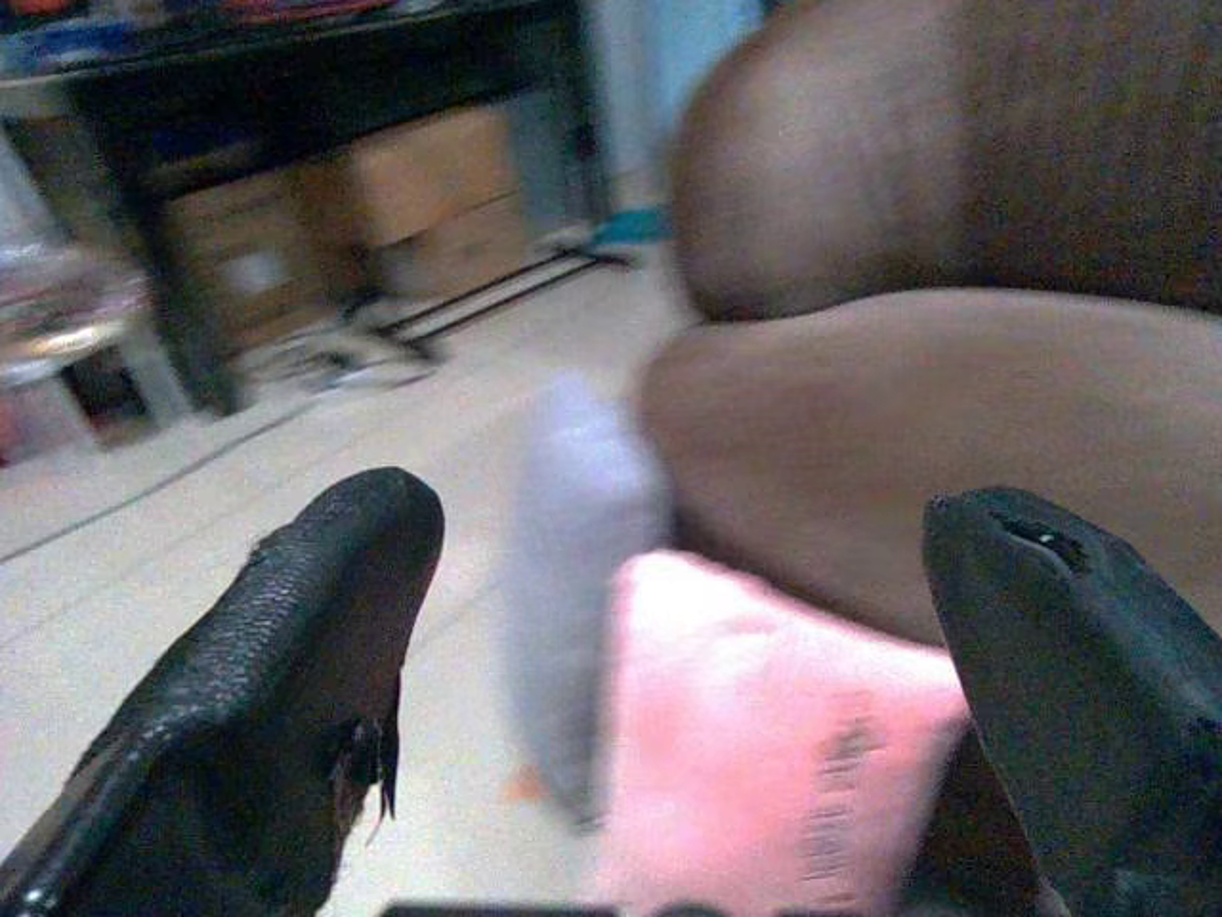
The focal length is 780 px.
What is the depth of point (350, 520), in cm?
7.9
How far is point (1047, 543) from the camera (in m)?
0.079
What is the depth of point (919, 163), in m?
0.839
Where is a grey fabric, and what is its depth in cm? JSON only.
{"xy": [592, 491], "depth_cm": 62.6}
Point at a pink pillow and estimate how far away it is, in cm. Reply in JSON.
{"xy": [783, 740], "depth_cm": 49.9}
